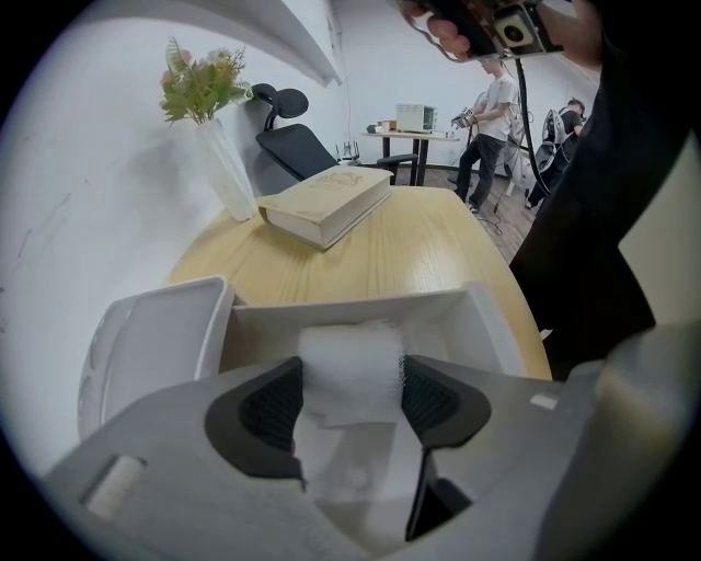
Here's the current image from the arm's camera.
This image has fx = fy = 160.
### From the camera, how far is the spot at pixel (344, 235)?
about 263 mm

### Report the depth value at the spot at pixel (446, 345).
about 135 mm

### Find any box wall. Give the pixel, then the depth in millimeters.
(362, 312), 118 mm

